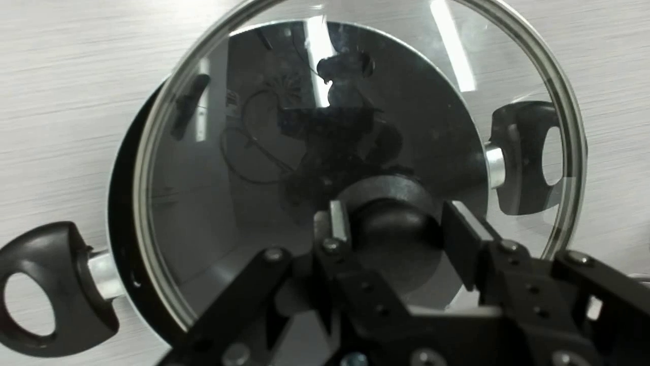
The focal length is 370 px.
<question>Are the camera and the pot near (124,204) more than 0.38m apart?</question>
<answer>No.</answer>
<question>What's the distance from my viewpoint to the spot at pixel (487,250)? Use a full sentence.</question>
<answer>From the lens, the spot at pixel (487,250) is about 0.128m away.</answer>
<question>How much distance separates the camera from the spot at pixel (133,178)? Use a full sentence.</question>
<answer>From the look of it, the spot at pixel (133,178) is 0.209m from the camera.</answer>
